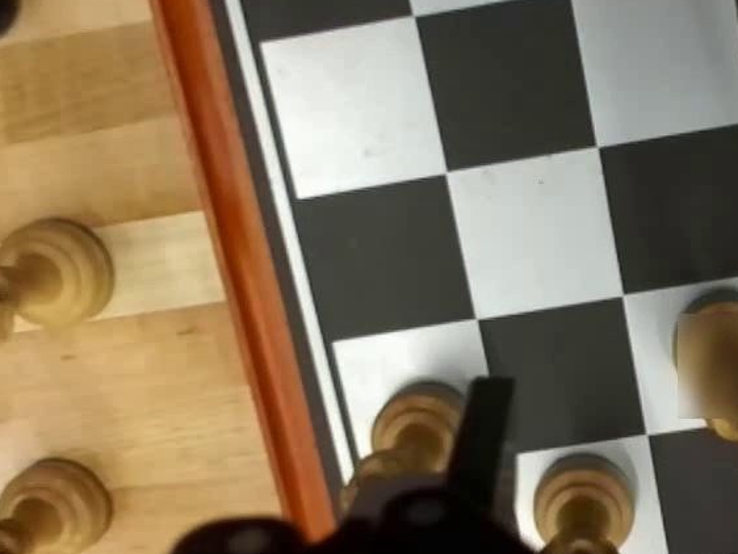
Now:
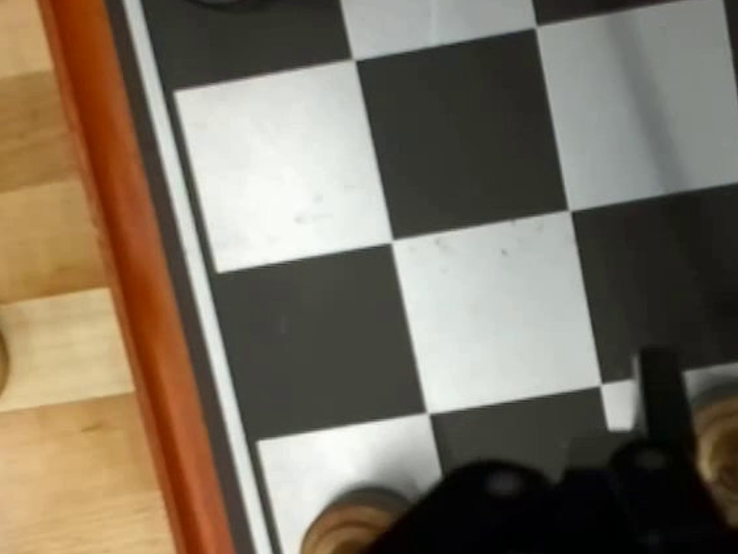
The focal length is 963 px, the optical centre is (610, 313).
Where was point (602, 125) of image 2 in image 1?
[625, 73]
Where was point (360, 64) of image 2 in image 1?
[419, 20]
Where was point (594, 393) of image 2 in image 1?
[617, 302]
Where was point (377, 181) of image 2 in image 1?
[433, 121]
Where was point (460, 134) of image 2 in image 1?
[504, 81]
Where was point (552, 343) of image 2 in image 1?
[581, 259]
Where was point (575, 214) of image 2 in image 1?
[602, 150]
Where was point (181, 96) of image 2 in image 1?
[266, 47]
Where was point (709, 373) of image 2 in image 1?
[711, 285]
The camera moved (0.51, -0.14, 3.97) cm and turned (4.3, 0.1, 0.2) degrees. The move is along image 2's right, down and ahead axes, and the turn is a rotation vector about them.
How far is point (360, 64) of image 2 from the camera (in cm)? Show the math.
In image 1: (419, 20)
Lens distortion: small
With the camera's turn undone = (419, 20) rotated by (-4.3, -0.1, -0.2) degrees = (420, 98)
Shift in x = 420 - 360 = 60 px
Pixels from centre = 420 - 610 = -190 px
Depth = (focal length * move right - pixels from centre * move ahead) / shift = (963 * 0.51 - (-190) * 3.97) / 60 = (491.13 - (-754.3)) / 60 = 1245.43 / 60 = 20.8 cm
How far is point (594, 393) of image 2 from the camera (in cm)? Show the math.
In image 1: (617, 302)
Lens distortion: small
With the camera's turn undone = (617, 302) rotated by (-4.3, -0.1, -0.2) degrees = (615, 374)
Shift in x = 615 - 594 = 21 px
Pixels from centre = 615 - 610 = 5 px
Depth = (focal length * move right - pixels from centre * move ahead) / shift = (963 * 0.51 - 5 * 3.97) / 21 = (491.13 - 19.85) / 21 = 471.28 / 21 = 22.4 cm
